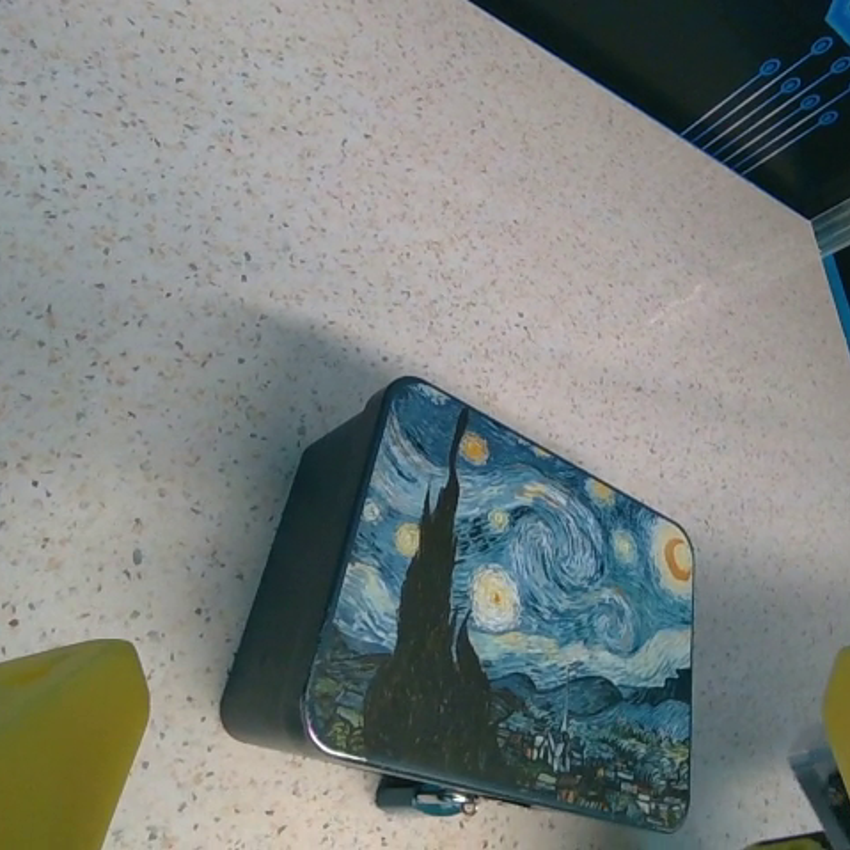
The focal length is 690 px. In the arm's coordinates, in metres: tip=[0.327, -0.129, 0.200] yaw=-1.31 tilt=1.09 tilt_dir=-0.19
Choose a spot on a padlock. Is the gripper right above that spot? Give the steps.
Padlock: pixel (428, 801)
Spot straight below the gripper: (119, 720)
Gap right in the picture ≈ 0.103 m
Gap up in the picture ≈ -0.024 m
Picture right, in the arm's axes = (cos(yaw), sin(yaw)) = (cos(-1.31), sin(-1.31)) = (0.258, -0.966)
Picture up, in the arm's axes = (-sin(yaw), cos(yaw)) = (0.966, 0.258)
Move = gap right × picture right + gap up × picture up = 0.103 × (0.258, -0.966) + (-0.024) × (0.966, 0.258) = (0.003, -0.106) m
New position = tip + move = (0.327, -0.129) + (0.003, -0.106) = (0.330, -0.235) m
Distance to move = √(0.003² + (-0.106)²) = 0.106 m
Lined up (within 0.02 m)? 0.106 ≥ 0.02, so no
